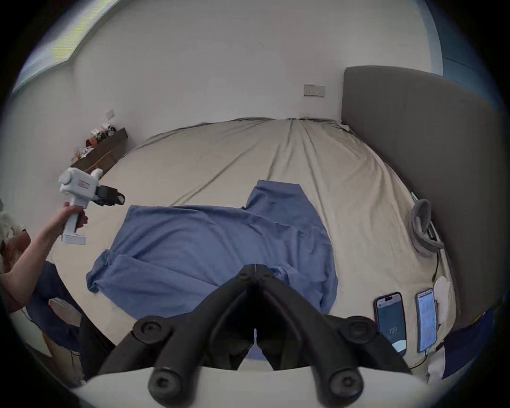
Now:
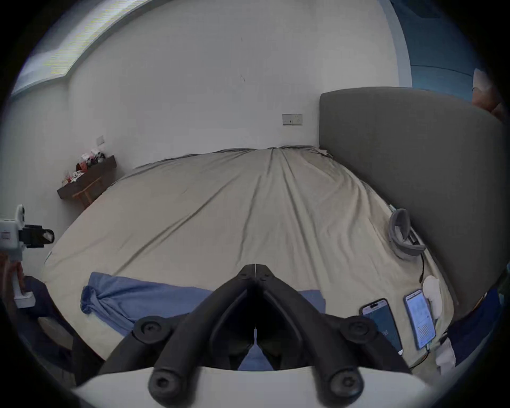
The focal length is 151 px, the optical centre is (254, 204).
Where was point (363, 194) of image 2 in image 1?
[386, 177]
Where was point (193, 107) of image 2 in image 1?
[207, 76]
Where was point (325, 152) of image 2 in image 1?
[347, 128]
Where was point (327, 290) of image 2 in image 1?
[346, 277]
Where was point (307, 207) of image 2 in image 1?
[329, 183]
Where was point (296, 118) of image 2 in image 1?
[318, 90]
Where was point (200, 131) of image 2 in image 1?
[214, 100]
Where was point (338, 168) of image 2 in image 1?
[361, 146]
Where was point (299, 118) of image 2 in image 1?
[321, 90]
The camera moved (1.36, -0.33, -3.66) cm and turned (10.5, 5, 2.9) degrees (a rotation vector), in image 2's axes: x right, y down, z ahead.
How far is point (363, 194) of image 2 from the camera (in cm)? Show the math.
Same point in image 1: (386, 177)
Lens distortion: too large to triangulate
Depth by eye ≈ 56.5 cm
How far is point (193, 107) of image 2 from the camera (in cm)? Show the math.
Same point in image 1: (207, 76)
Lens distortion: too large to triangulate
Depth by eye ≈ 106.4 cm
